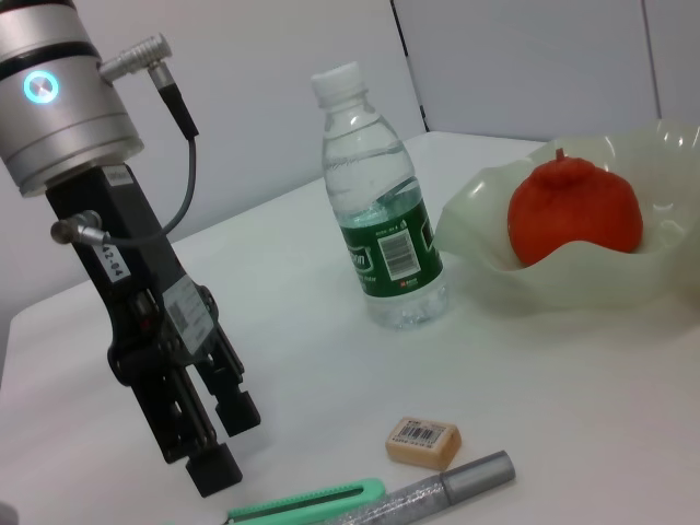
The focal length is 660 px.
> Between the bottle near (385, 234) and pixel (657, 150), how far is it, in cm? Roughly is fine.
23 centimeters
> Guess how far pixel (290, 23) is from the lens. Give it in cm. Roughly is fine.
84 centimeters
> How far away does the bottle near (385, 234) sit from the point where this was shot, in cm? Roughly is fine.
42 centimeters
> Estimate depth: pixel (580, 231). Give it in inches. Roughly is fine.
17 inches
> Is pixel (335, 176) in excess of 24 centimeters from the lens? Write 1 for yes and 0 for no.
1
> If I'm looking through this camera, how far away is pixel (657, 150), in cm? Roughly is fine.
49 centimeters
